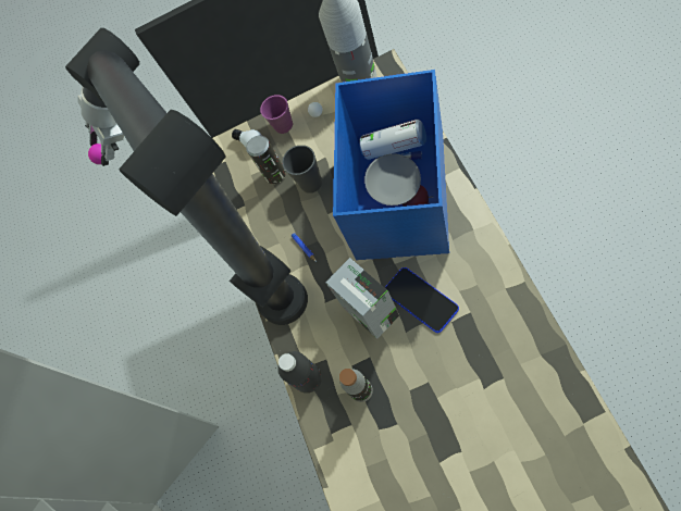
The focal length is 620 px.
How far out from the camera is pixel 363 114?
136.3 cm

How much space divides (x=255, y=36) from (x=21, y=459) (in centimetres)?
118.1

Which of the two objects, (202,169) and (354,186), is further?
(354,186)

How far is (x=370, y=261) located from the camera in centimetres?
134.8

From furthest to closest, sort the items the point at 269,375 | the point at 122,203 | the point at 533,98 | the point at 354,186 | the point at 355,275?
the point at 122,203 > the point at 533,98 > the point at 269,375 > the point at 354,186 > the point at 355,275

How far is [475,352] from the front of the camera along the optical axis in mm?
1224

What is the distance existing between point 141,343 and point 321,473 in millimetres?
1283

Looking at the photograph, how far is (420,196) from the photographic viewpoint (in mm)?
1314

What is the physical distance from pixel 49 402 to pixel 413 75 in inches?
40.73

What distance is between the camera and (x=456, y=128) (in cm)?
232.8

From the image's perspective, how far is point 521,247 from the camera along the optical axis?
6.883ft

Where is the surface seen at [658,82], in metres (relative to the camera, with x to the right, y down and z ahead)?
(1.108, -0.604, 2.222)

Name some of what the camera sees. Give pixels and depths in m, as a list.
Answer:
- bowl [393, 179]: 1.332 m
- box [363, 298]: 1.146 m
- bottle [346, 34]: 1.334 m

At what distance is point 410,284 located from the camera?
129.9 centimetres

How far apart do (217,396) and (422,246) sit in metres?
1.150

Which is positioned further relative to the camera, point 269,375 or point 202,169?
point 269,375

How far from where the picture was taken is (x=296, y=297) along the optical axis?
131.5cm

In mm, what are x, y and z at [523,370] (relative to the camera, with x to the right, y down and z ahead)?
(348, 219, 1192)
